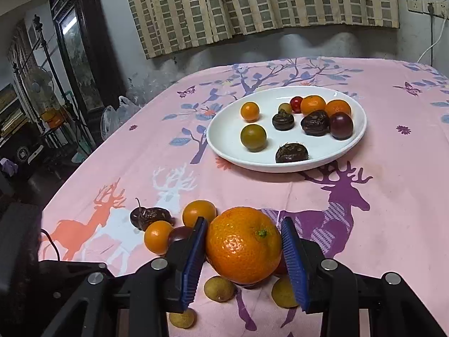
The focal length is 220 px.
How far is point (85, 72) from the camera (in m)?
1.255
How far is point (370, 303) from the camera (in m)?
0.059
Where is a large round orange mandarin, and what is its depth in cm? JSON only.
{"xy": [243, 245], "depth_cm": 10.5}
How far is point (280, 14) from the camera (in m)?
0.852
